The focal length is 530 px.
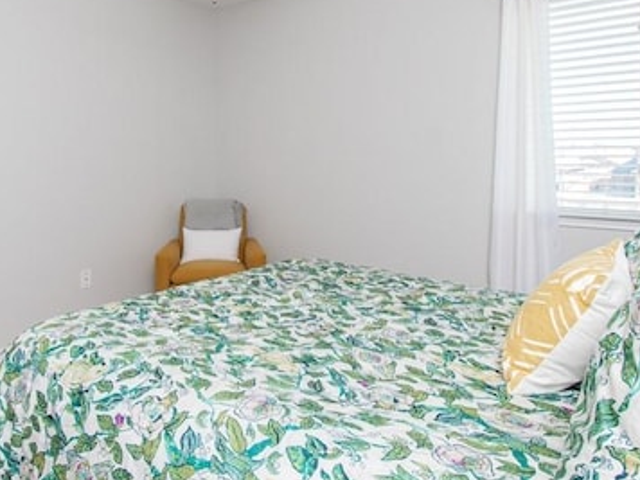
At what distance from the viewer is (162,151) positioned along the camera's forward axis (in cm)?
388

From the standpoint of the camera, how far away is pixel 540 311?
144cm

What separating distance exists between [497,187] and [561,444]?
213 centimetres

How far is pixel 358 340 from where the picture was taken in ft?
5.43

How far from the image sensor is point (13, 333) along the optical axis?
3.10 meters

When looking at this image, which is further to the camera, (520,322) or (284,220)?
(284,220)

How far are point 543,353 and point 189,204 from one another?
2951 millimetres

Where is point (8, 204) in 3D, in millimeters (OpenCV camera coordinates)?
(-1885, -215, 2970)

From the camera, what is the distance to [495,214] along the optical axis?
3.11 meters

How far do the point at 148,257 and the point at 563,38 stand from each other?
3.01 m

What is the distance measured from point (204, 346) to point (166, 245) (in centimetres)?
259

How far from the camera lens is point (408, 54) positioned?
3.33 m

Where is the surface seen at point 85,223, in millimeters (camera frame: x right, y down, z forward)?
(-1596, -111, 3417)

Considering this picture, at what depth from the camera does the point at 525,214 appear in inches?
118

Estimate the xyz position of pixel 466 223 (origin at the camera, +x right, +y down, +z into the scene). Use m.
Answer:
(0.85, -0.11, 3.28)

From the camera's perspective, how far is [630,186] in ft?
9.48

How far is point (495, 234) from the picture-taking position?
10.2ft

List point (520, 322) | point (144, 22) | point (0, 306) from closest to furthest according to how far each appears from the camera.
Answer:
point (520, 322) < point (0, 306) < point (144, 22)

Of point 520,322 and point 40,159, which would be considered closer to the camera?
point 520,322

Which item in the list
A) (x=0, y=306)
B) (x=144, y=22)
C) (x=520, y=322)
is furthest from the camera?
(x=144, y=22)

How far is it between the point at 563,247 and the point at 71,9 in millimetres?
3274

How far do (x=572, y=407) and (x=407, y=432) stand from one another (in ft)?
1.42

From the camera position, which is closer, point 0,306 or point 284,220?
point 0,306
